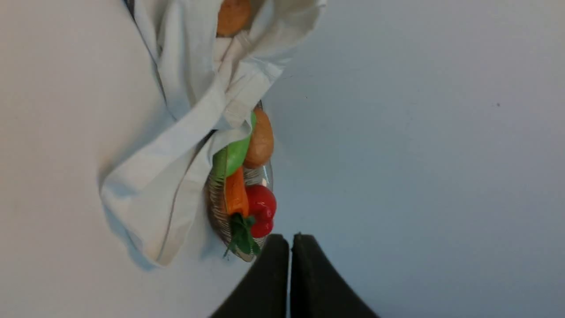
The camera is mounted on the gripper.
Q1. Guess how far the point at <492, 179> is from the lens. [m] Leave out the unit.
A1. 0.63

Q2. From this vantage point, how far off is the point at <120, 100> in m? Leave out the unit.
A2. 0.33

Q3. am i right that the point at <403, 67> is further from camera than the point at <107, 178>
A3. yes

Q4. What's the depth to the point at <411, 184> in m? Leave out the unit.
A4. 0.68

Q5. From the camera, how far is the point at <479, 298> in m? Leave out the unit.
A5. 0.82

